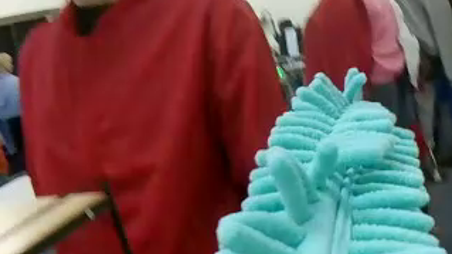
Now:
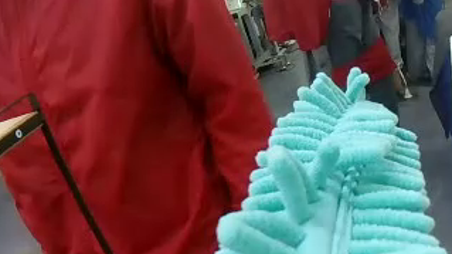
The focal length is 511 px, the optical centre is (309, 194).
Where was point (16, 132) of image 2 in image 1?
[87, 212]
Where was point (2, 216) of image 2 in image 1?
out of view
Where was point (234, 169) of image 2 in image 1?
out of view
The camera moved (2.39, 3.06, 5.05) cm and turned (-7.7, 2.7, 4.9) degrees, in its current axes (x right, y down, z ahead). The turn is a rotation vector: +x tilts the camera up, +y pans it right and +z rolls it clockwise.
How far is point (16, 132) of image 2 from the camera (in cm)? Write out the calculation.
In image 1: (87, 212)
Lens distortion: too large to triangulate
Estimated depth: about 40.8 cm
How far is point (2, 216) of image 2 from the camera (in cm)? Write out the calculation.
In image 1: out of view, so can't triangulate
Estimated depth: about 326.5 cm
